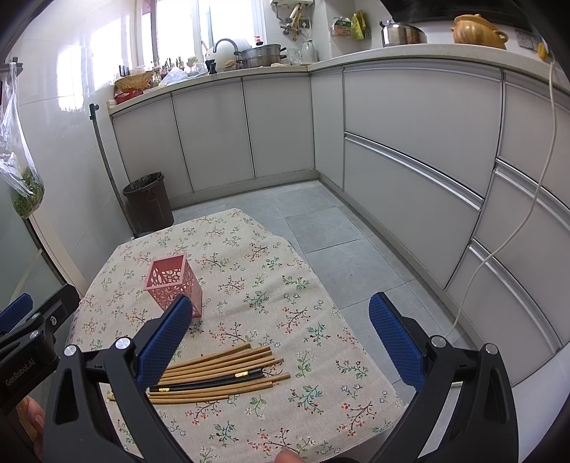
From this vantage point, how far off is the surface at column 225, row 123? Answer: About 1.108 m
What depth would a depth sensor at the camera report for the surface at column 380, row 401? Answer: About 0.220 m
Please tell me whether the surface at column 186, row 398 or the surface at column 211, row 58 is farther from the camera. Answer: The surface at column 211, row 58
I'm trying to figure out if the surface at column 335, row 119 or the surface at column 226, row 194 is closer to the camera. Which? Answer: The surface at column 335, row 119
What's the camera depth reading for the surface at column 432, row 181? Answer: About 0.519 m
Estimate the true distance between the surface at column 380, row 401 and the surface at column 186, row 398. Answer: About 0.285 m
